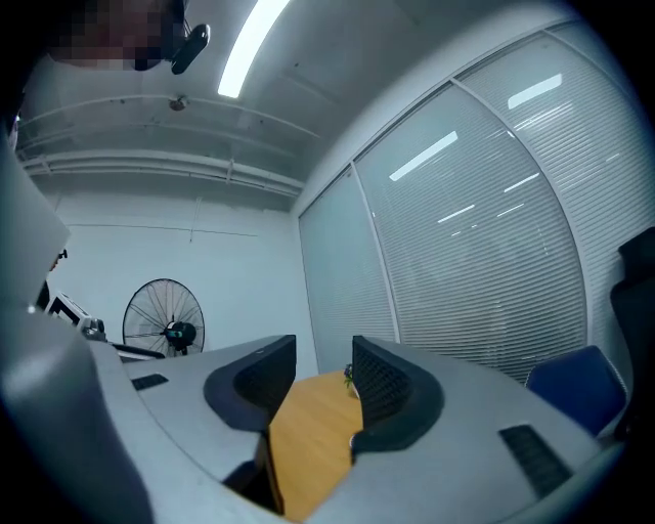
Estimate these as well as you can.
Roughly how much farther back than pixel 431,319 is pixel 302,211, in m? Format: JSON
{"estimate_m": 1.30}

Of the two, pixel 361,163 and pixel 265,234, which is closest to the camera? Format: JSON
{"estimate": "pixel 361,163"}

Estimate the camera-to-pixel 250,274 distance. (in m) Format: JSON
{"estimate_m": 1.75}

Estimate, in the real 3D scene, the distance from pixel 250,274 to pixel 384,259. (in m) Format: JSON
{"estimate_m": 1.52}

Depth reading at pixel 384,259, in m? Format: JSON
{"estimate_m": 1.07}

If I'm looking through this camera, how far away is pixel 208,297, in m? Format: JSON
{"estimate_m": 1.41}

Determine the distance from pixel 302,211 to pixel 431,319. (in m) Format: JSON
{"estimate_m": 1.90}

